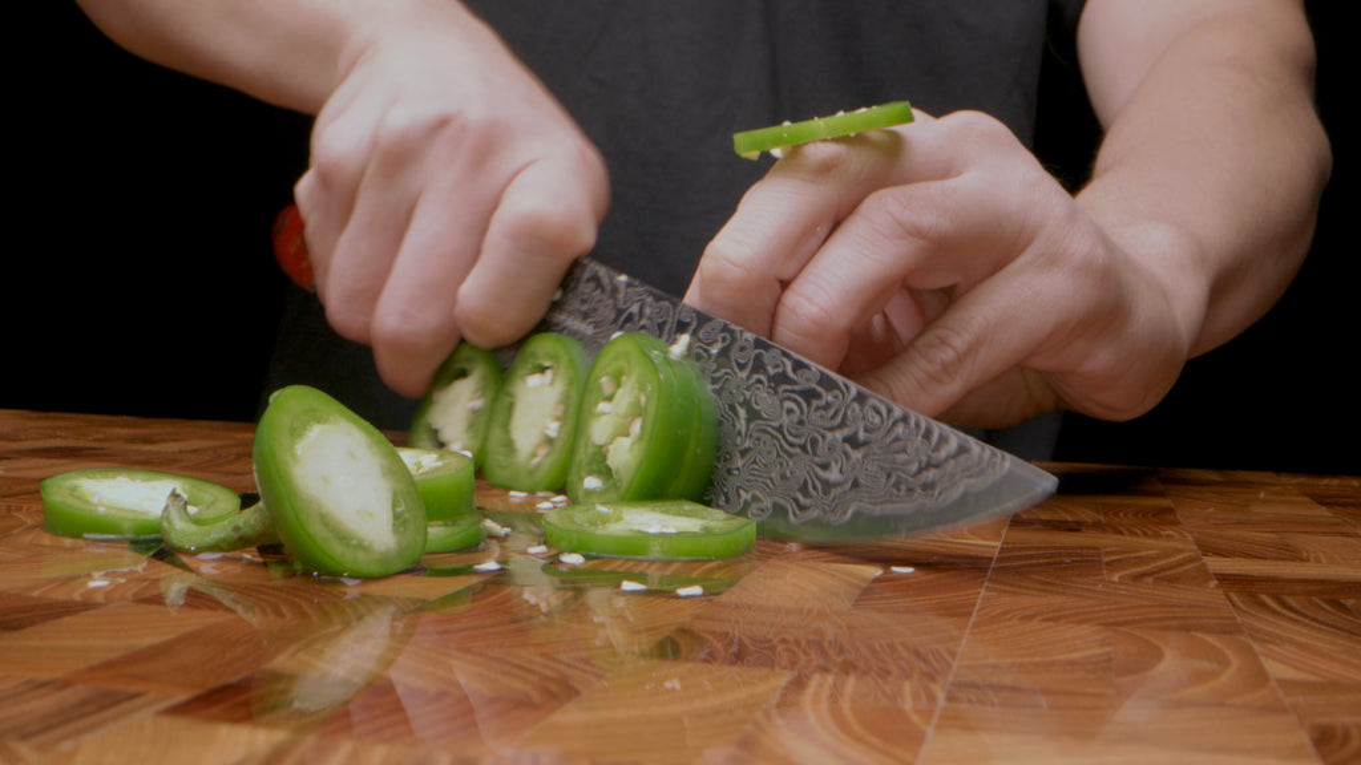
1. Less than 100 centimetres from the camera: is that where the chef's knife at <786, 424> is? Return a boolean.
true
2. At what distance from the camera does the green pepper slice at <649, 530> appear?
~50.5 centimetres
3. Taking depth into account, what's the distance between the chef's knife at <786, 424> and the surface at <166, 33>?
~35.8 centimetres
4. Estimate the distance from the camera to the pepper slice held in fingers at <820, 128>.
~53.6 centimetres
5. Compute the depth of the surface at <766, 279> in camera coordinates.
~54.1 centimetres
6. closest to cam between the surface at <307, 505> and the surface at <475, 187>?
the surface at <307, 505>
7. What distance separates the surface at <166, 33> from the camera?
~74.2 centimetres
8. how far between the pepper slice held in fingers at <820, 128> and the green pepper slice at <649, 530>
~13.4 centimetres
